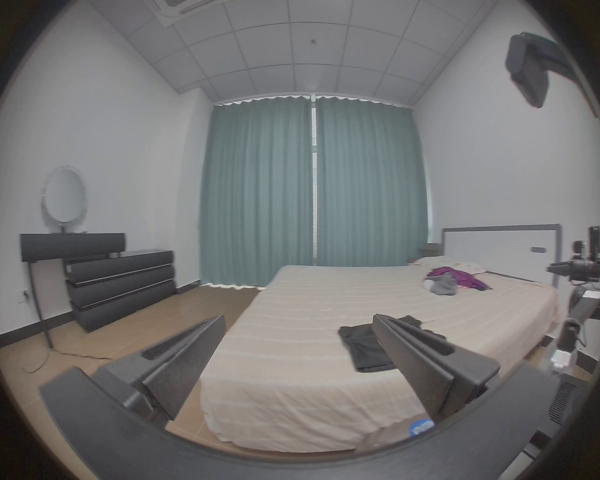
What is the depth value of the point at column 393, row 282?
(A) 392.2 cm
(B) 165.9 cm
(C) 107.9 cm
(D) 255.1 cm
(C)
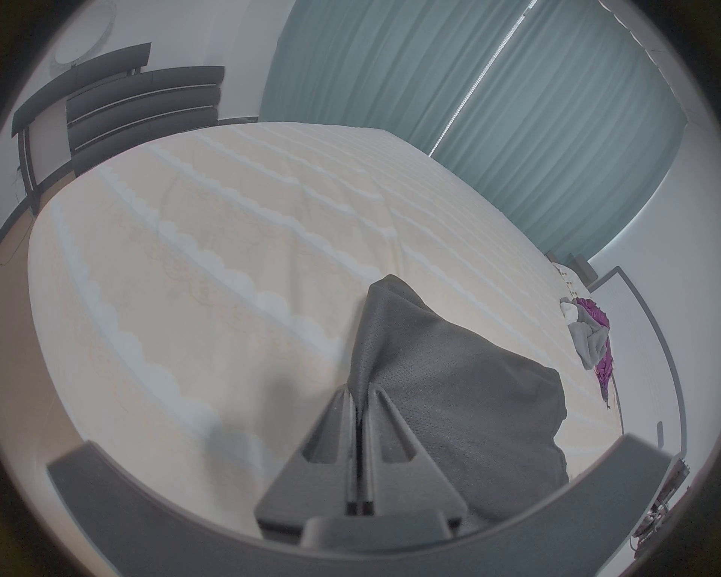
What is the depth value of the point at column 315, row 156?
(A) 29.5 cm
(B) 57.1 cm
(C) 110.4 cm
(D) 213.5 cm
(A)
